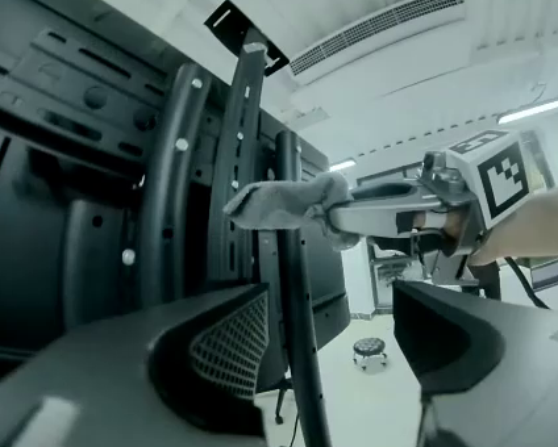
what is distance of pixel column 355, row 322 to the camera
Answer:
approximately 322.5 centimetres
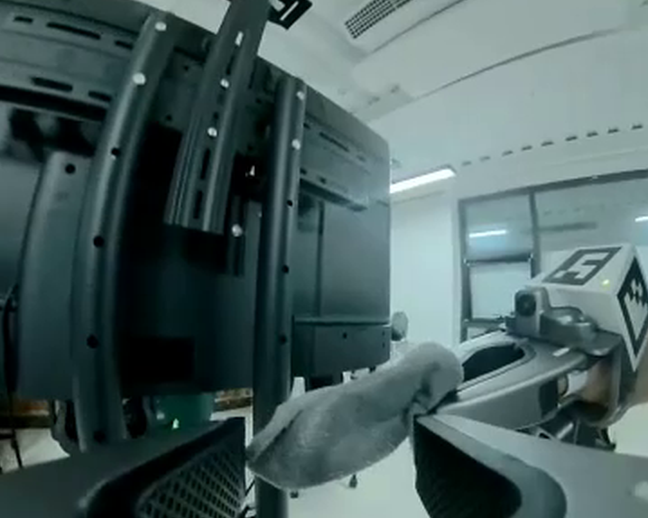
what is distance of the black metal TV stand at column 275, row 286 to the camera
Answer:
approximately 34.9 centimetres
